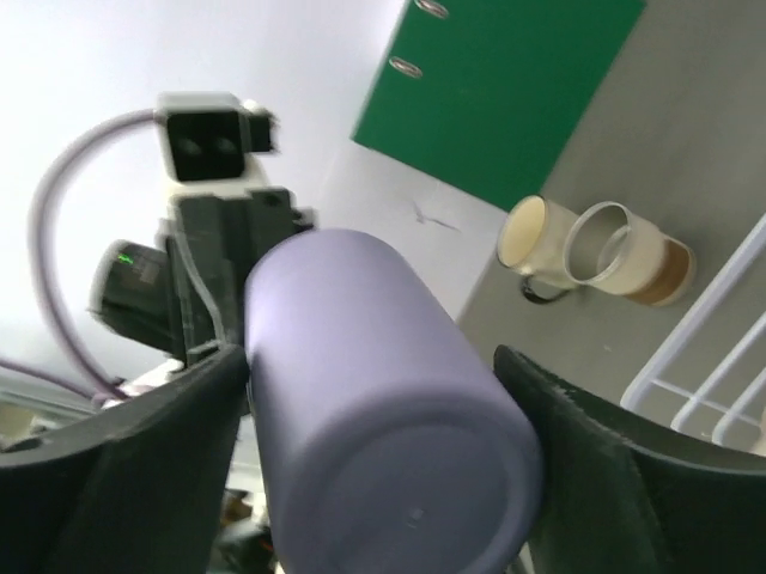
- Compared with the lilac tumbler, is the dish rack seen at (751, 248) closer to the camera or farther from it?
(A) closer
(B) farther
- B
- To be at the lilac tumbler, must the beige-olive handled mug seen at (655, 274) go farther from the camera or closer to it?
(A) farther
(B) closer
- B
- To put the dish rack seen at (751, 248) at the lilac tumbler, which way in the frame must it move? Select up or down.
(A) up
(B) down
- B
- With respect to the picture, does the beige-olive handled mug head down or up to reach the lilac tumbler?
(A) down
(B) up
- A
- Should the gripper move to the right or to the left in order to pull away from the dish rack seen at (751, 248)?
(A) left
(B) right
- A
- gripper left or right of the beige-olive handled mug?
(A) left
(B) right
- A
